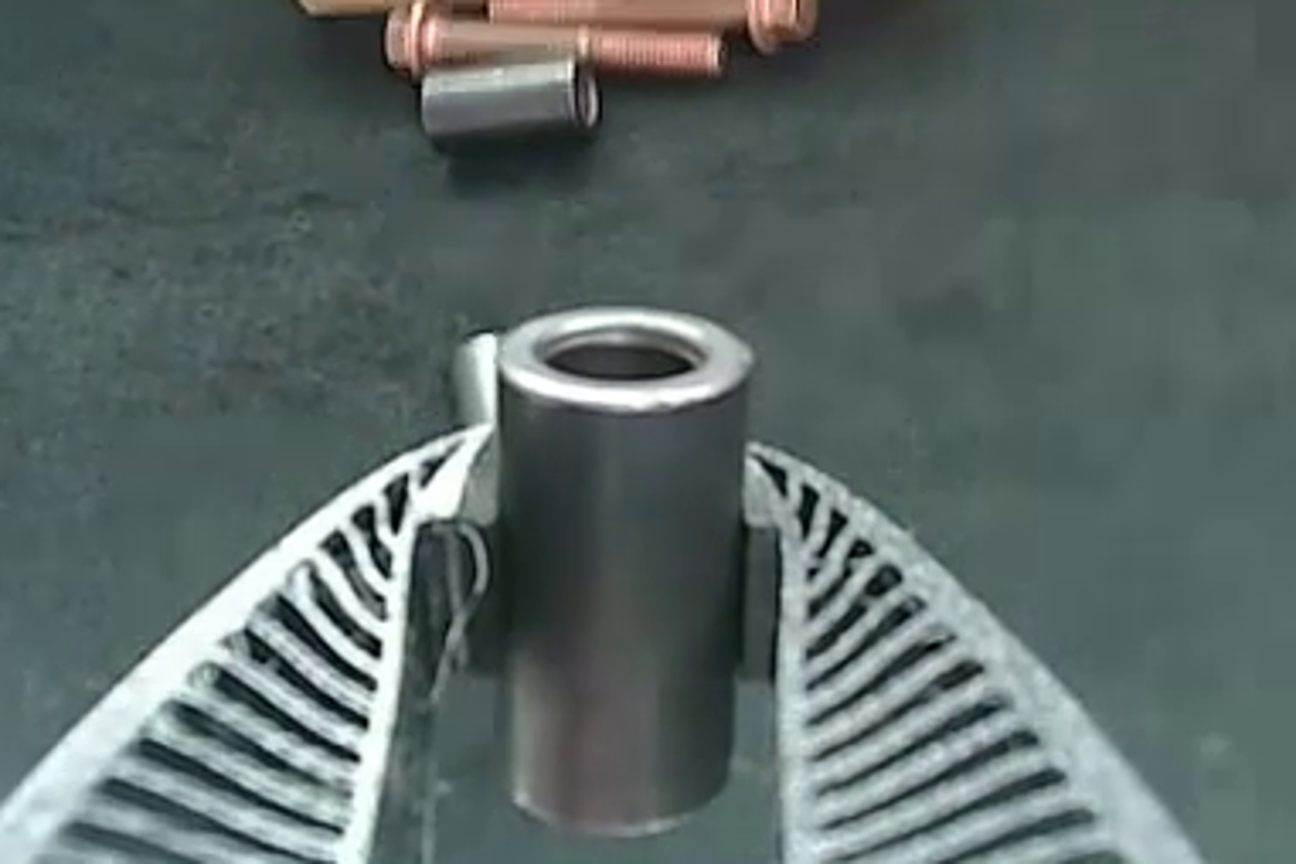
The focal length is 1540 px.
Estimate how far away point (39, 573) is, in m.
0.304
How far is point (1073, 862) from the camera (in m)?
0.087
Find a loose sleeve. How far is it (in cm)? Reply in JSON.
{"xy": [511, 96], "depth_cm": 32.9}
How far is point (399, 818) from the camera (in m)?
0.095
